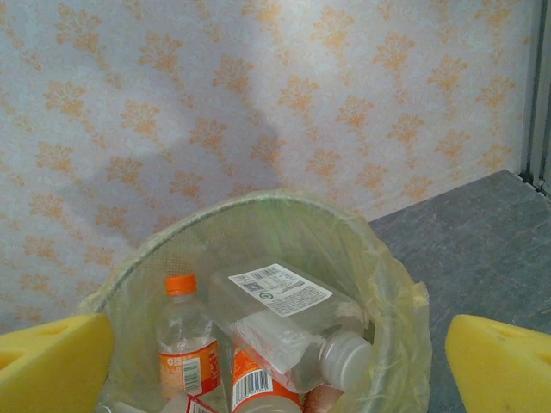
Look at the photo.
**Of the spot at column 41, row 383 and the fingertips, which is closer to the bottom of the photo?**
The spot at column 41, row 383

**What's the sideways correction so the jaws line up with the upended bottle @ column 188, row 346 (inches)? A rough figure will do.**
Left: 3 in

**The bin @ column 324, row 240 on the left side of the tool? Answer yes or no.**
No

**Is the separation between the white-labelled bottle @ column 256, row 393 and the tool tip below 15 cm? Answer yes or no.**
No

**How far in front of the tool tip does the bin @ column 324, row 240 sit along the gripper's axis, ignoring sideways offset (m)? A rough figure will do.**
0.20 m

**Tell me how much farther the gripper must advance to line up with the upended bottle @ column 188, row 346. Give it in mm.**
161 mm

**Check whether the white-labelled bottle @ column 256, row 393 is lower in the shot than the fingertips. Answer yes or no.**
Yes

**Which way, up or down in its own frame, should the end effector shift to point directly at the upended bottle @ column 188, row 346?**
Down

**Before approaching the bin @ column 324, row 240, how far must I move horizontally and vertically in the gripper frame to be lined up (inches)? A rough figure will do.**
Right: 2 in, down: 4 in

